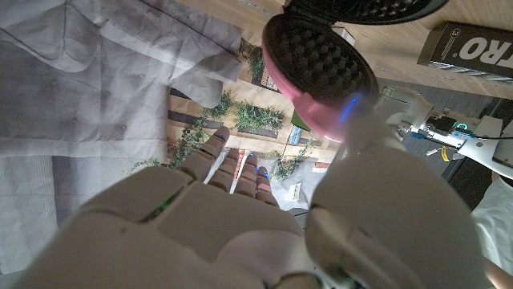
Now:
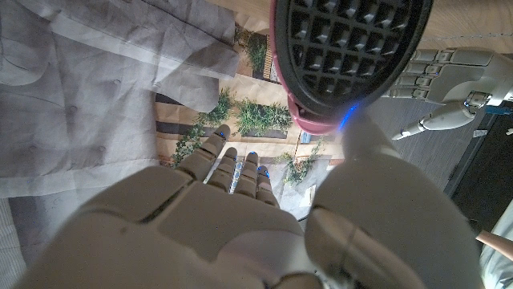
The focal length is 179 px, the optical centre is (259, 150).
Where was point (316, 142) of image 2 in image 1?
[303, 145]
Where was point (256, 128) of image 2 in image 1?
[251, 126]
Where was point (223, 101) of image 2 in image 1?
[224, 100]
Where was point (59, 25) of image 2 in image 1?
[106, 30]
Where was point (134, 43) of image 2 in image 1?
[158, 47]
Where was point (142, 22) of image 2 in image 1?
[167, 31]
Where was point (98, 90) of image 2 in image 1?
[127, 81]
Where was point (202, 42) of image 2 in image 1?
[212, 50]
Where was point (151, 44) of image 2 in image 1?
[172, 49]
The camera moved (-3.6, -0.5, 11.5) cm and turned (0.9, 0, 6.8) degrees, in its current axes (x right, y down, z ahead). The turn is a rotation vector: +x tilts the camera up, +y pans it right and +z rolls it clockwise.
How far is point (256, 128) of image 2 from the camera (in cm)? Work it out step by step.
In image 1: (251, 126)
Lens distortion: small
Corrected for the turn = (251, 126) rotated by (-0.9, 0, -6.8) degrees = (248, 130)
Shift in x = 248 - 256 = -8 px, too small to triangulate
Depth by eye ~ 66.2 cm
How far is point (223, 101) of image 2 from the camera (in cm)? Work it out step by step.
In image 1: (224, 100)
Lens distortion: small
Corrected for the turn = (224, 100) rotated by (-0.9, 0, -6.8) degrees = (219, 107)
Shift in y = 107 - 101 = 6 px, too small to triangulate
Depth by eye ~ 55.2 cm
